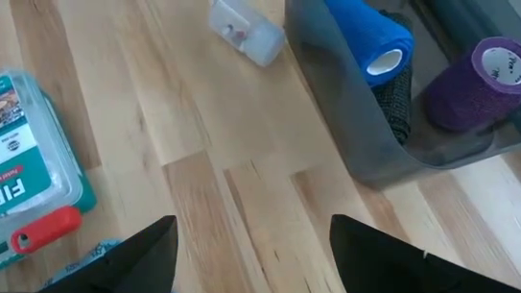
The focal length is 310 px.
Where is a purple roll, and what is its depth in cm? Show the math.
Position in the image: (480, 82)
Edge pixels: (459, 60), (506, 116)
Size in the image = √((506 - 459)² + (116 - 60)²) = 73 px
Real size ≈ 5.0 cm
Depth = focal length · real size / size in the image = 310 · 5.0 / 73 = 21.2 cm
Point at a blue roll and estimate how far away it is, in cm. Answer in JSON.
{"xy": [368, 36], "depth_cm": 19.1}
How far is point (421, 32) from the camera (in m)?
0.28
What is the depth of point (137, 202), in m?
0.24
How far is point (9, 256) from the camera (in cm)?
19.5
